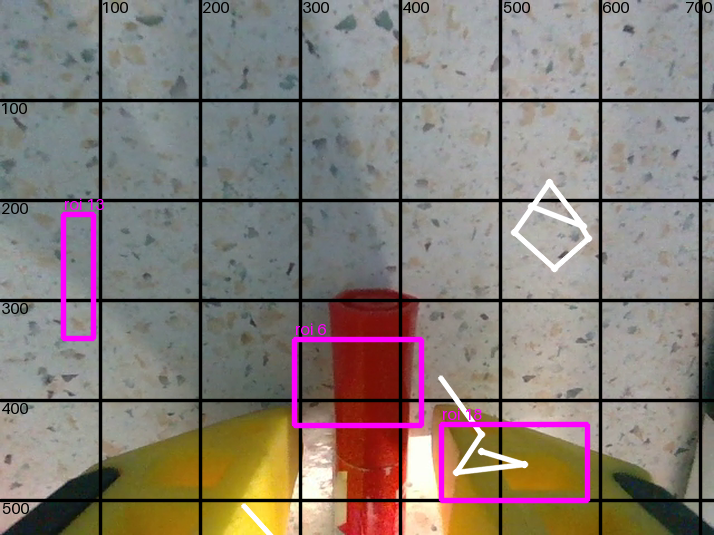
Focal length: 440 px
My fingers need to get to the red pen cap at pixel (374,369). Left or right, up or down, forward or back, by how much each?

right by 0.1 inches, up by 0.8 inches, back by 0.2 inches

